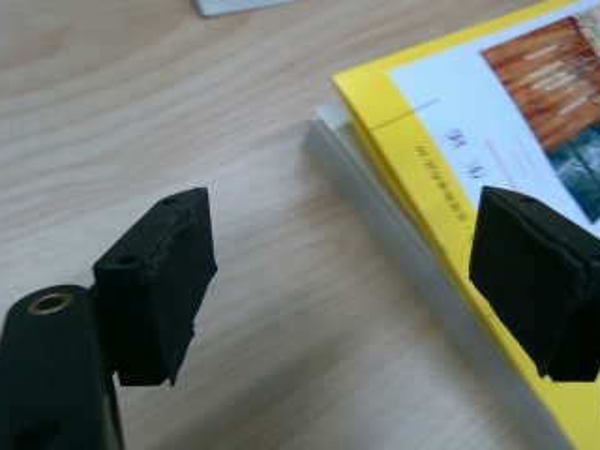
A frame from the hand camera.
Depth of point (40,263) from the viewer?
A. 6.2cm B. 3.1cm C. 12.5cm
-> C. 12.5cm
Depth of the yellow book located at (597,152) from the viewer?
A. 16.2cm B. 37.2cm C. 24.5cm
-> A. 16.2cm
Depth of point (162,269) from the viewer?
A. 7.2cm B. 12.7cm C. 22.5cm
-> A. 7.2cm
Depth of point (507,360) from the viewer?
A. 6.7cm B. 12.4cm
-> B. 12.4cm
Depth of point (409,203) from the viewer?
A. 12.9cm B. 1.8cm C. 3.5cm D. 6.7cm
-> A. 12.9cm
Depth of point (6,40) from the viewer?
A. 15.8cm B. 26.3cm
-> A. 15.8cm
